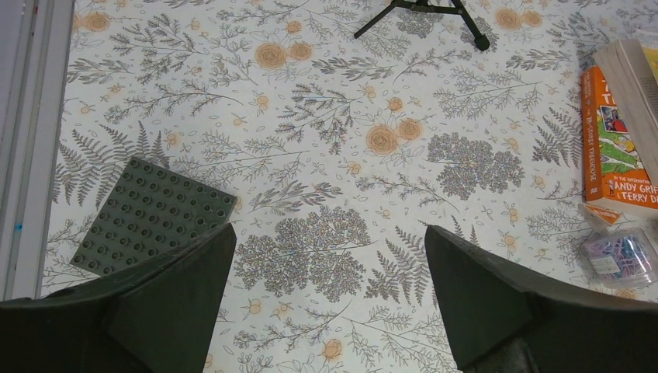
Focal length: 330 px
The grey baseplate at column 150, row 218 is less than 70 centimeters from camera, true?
Yes.

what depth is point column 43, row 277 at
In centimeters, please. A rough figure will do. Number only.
34

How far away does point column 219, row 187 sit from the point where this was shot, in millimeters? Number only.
383

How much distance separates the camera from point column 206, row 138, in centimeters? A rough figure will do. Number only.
40

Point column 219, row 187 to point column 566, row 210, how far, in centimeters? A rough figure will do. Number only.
43

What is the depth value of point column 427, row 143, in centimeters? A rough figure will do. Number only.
43

